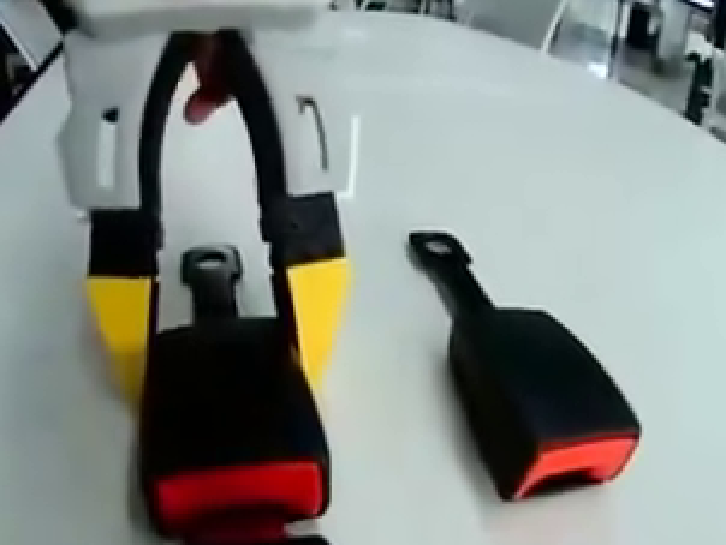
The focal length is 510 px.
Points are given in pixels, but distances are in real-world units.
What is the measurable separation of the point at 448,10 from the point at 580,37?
5.019ft

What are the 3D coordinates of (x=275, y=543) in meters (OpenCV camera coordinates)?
(-0.019, 0.065, 0.109)

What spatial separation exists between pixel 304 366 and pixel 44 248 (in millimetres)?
180

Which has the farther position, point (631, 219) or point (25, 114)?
point (25, 114)

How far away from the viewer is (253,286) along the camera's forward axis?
0.747 feet

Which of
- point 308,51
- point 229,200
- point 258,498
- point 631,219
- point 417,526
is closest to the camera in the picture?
point 258,498

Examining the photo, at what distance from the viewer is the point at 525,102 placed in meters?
0.623

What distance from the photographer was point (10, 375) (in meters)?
0.167

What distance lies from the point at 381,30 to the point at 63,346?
1072mm

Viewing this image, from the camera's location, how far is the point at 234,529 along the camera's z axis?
0.372 feet

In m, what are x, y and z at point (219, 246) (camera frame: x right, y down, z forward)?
(-0.069, -0.014, 0.241)

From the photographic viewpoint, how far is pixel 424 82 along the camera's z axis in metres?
0.618

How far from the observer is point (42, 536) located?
0.380ft

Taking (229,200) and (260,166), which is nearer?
(260,166)

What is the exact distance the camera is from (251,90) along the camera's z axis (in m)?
0.162

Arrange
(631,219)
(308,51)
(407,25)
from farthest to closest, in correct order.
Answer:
(407,25) → (631,219) → (308,51)

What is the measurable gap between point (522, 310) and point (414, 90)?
445 millimetres

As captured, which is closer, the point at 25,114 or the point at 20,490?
the point at 20,490

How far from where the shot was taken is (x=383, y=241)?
275mm

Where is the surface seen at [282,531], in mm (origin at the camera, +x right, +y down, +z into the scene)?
(-19, 66, 116)

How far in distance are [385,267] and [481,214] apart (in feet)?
0.323

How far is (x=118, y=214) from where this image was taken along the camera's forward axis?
0.147m

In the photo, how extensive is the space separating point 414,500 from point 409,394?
45 millimetres
